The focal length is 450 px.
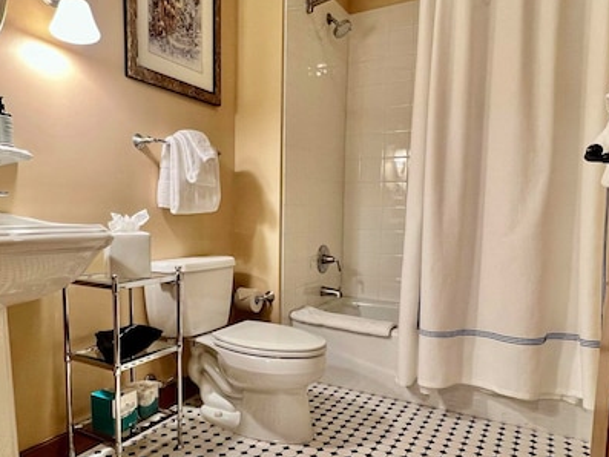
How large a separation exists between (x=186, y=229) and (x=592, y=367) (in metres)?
1.69

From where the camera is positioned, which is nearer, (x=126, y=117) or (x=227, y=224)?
(x=126, y=117)

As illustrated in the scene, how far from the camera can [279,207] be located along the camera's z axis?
7.10 feet

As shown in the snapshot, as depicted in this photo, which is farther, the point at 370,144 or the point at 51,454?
the point at 370,144

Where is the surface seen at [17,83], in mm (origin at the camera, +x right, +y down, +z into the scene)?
(-863, -432, 1294)

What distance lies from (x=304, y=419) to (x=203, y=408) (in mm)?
450

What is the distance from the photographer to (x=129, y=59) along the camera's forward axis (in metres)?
1.67

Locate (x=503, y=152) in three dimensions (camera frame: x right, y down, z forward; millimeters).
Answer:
(766, -287, 1869)

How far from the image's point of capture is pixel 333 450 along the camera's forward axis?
1.60 m

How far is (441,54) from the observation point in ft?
6.42

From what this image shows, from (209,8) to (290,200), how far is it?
37.2 inches

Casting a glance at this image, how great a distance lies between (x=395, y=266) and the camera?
2.72 meters

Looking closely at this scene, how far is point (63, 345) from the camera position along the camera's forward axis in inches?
55.0

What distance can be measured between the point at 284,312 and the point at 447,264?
0.79 metres

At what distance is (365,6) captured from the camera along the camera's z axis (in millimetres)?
2812

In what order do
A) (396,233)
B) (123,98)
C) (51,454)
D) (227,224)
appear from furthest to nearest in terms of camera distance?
(396,233) → (227,224) → (123,98) → (51,454)

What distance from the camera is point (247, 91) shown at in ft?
7.37

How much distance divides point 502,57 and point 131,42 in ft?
4.71

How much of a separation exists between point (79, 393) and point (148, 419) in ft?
0.87

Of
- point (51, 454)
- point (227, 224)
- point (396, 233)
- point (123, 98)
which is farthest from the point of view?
point (396, 233)

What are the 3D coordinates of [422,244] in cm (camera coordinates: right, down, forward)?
(48, 7, 192)

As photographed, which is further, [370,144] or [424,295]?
[370,144]

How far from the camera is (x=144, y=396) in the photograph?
149 centimetres
